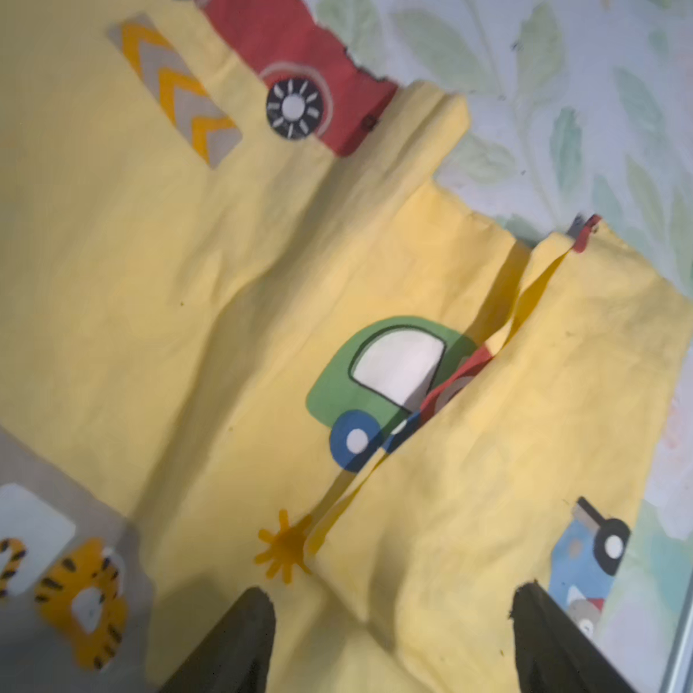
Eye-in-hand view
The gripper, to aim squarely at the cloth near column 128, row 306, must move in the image up.
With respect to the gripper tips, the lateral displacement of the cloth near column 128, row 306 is 2.7 inches left.
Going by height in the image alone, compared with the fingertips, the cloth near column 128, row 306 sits higher.
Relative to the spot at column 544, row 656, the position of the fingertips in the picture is higher.
